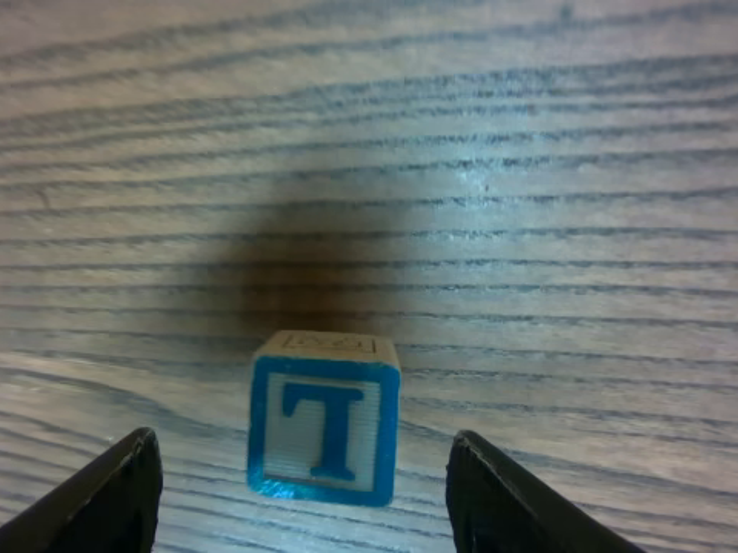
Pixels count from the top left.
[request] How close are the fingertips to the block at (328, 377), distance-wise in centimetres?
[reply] 1.6 centimetres
